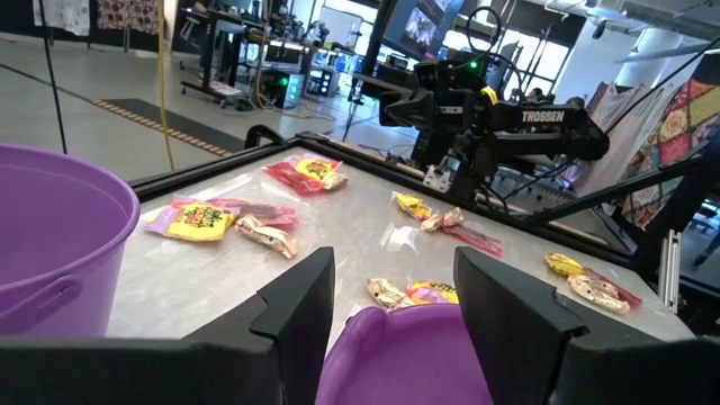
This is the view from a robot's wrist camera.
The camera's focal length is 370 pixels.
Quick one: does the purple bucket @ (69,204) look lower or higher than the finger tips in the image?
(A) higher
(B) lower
(A) higher
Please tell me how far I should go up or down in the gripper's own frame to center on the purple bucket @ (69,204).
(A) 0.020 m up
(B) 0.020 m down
(B) 0.020 m down
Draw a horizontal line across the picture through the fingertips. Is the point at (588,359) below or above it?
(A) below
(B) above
(A) below
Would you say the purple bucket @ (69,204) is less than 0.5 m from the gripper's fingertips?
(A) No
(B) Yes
(B) Yes
